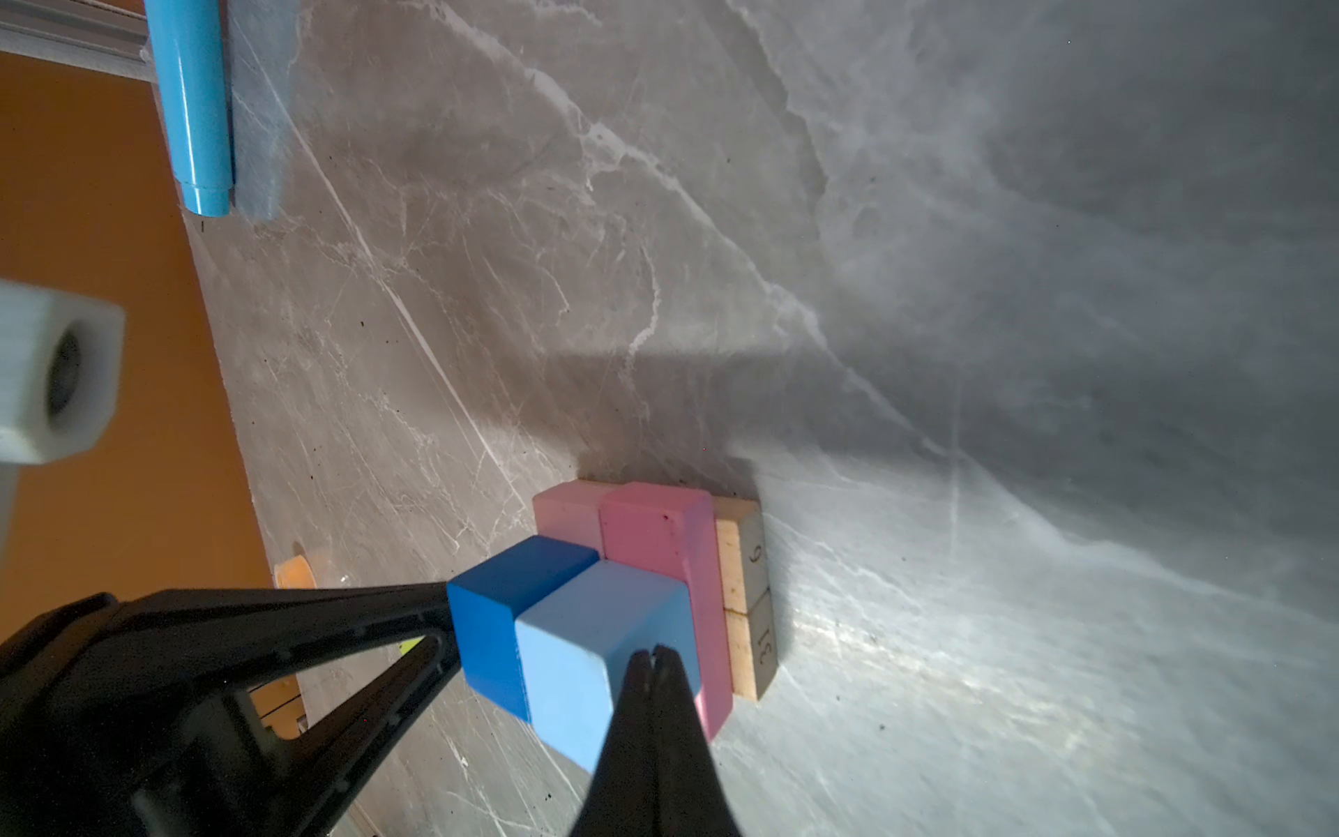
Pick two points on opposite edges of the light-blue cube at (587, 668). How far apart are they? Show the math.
Physical size ≈ 4.5 cm
Opposite edges: (530, 712), (688, 593)
Apparent size = √((688 - 530)² + (712 - 593)²) = 198 px
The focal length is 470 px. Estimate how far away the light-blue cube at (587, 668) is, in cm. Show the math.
Distance from the camera = focal length · physical size / apparent size = 470 · 4.5 / 198 = 10.7 cm
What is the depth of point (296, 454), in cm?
38.5
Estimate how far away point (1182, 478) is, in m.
0.08
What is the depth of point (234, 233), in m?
0.37
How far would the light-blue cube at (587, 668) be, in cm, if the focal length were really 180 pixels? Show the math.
Distance from the camera = focal length · physical size / apparent size = 180 · 4.5 / 198 = 4.1 cm
